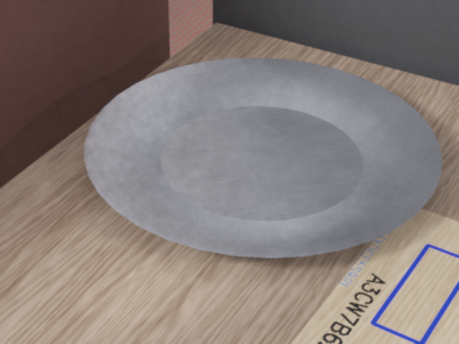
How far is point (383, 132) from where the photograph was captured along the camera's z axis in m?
0.68

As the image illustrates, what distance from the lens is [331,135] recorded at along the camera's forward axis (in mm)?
690

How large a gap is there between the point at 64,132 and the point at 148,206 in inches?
8.75

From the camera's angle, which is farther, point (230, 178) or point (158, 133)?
point (158, 133)

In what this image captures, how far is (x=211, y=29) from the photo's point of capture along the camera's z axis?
2.771 ft

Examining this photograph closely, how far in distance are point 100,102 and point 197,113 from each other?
0.503 feet

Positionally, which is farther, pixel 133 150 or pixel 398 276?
pixel 133 150

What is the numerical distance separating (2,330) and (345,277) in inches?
8.26

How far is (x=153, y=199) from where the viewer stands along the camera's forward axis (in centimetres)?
61.0

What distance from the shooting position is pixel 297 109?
0.72 metres

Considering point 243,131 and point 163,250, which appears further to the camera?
point 243,131

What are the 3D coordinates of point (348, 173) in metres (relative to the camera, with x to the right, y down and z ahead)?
(0.086, 0.001, 0.650)

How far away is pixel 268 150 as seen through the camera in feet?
2.21

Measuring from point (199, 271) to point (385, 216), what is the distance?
5.05 inches

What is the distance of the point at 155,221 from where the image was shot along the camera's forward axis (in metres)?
0.58

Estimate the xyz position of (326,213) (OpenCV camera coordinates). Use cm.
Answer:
(6.5, 2.8, 60.8)

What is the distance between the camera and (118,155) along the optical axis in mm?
649
